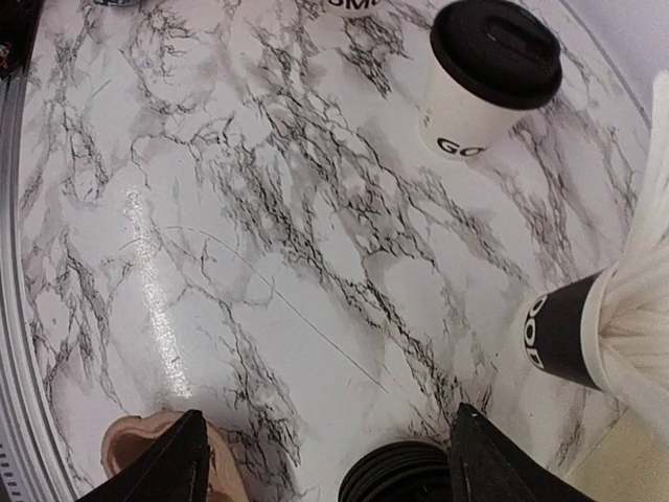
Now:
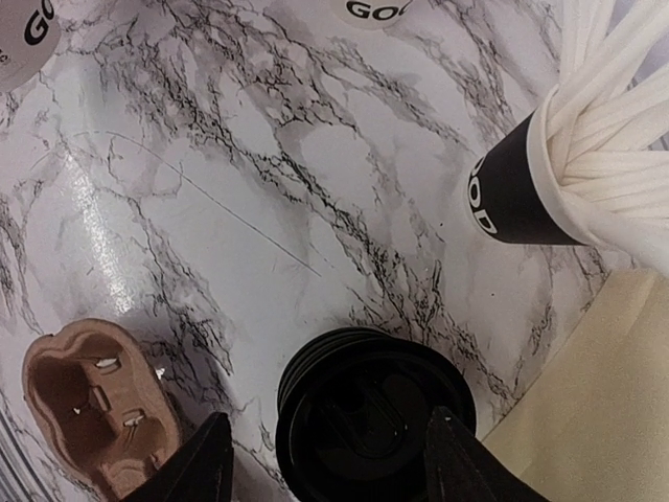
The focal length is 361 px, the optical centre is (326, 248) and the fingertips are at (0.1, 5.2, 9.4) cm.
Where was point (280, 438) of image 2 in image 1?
out of view
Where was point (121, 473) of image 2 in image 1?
out of view
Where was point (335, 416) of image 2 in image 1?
out of view
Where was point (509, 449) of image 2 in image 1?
out of view
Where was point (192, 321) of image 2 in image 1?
[270, 418]
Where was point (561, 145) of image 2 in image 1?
[612, 307]
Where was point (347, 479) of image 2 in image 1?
out of view
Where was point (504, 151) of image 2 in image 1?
[561, 307]
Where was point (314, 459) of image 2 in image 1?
out of view
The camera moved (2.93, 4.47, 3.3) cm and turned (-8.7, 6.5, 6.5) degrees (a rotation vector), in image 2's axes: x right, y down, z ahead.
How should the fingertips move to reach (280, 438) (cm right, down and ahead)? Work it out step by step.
Same point in image 1: out of view, so can't triangulate
Depth by eye ≈ 14.1 cm
Right of the camera ≈ -2.0 cm
Down from the camera ≈ 8.2 cm
From the fingertips = (right, down, depth) - fingertips = (-2.0, 8.2, 14.1) - (0.1, 5.2, 9.4) = (-2.1, 3.0, 4.7) cm
Is that point where the fingertips would close? no
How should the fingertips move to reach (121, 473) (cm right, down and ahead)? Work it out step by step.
Same point in image 1: out of view, so can't triangulate
Depth by eye ≈ 16.6 cm
Right of the camera ≈ -12.5 cm
Down from the camera ≈ 13.7 cm
From the fingertips = (right, down, depth) - fingertips = (-12.5, 13.7, 16.6) - (0.1, 5.2, 9.4) = (-12.6, 8.5, 7.2) cm
Is that point where the fingertips would close? no
